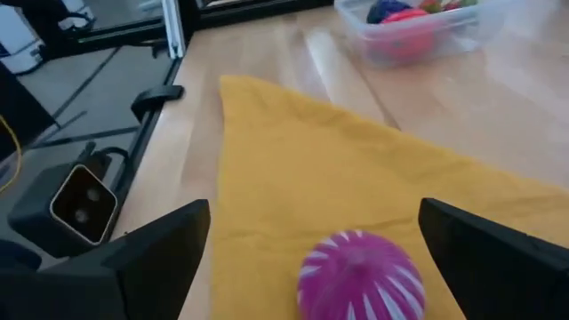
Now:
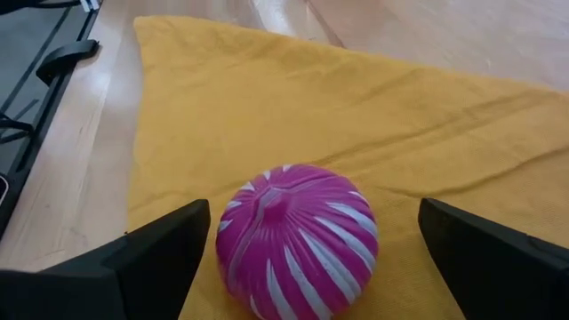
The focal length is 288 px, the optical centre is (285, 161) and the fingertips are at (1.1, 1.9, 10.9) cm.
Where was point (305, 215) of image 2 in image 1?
[380, 274]
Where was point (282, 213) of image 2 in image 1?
[364, 270]
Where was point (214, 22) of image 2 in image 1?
[288, 90]
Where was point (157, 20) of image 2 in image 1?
[240, 79]
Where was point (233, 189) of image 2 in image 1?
[308, 239]
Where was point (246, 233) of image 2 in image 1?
[334, 280]
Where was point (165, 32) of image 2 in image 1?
[246, 91]
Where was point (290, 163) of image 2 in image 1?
[354, 223]
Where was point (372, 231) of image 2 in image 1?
[422, 291]
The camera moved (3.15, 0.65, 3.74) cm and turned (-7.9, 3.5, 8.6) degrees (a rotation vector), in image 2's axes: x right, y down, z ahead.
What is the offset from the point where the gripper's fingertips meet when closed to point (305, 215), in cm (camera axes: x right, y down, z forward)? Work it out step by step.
In image 1: (380, 274)
Lens distortion: small
With the camera's turn undone = (380, 274) rotated by (7.9, -3.5, -8.6) degrees = (370, 216)
Disparity in x = 370 − 305 = 65 px
Pixels from centre = 370 − 285 = 85 px
Depth = (focal length × move right − pixels from centre × move ahead) ÷ disparity = (288 × 3.15 − 85 × 3.74) ÷ 65 = (907.2 − 317.9) ÷ 65 = 589.3 ÷ 65 = 9.1 cm
Right of the camera = (x − centre x) × depth ÷ focal length = (305 − 285) × 9.1 ÷ 288 = 0.6 cm
Down from the camera = (y − centre y) × depth ÷ focal length = (215 − 161) × 9.1 ÷ 288 = 1.7 cm
Offset = (right, down, depth) − fingertips = (0.6, 1.7, 9.1) − (1.1, 1.9, 10.9) = (-0.5, -0.2, -1.8) cm
Between the fingers? yes
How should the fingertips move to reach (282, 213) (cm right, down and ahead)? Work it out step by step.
In image 1: (364, 270)
Lens distortion: small
With the camera's turn undone = (364, 270) rotated by (7.9, -3.5, -8.6) degrees = (354, 215)
Disparity in x = 354 − 282 = 72 px
Pixels from centre = 354 − 285 = 69 px
Depth = (focal length × move right − pixels from centre × move ahead) ÷ disparity = (288 × 3.15 − 69 × 3.74) ÷ 72 = (907.2 − 258.06) ÷ 72 = 649.14 ÷ 72 = 9.0 cm
Right of the camera = (x − centre x) × depth ÷ focal length = (282 − 285) × 9.0 ÷ 288 = -0.1 cm
Down from the camera = (y − centre y) × depth ÷ focal length = (213 − 161) × 9.0 ÷ 288 = 1.6 cm
Offset = (right, down, depth) − fingertips = (-0.1, 1.6, 9.0) − (1.1, 1.9, 10.9) = (-1.2, -0.3, -1.9) cm
Between the fingers? yes
